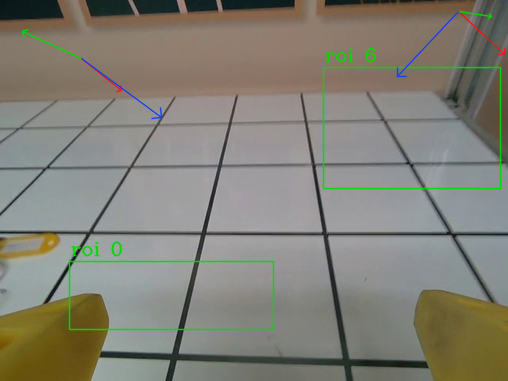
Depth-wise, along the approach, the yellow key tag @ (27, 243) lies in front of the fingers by 14.8 centimeters.
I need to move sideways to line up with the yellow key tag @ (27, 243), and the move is 19.4 centimeters to the left.
